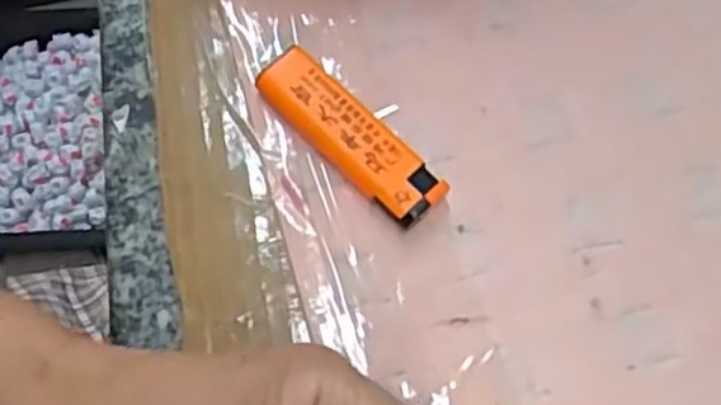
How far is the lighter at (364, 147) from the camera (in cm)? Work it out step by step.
Edge pixels: (270, 62), (427, 209)
Real size ≈ 8.1 cm
Apparent size = √((427 − 270)² + (209 − 62)²) = 215 px
Focal length ≈ 860 px
Depth = focal length × real size / apparent size = 860 × 8.1 / 215 = 32.4 cm
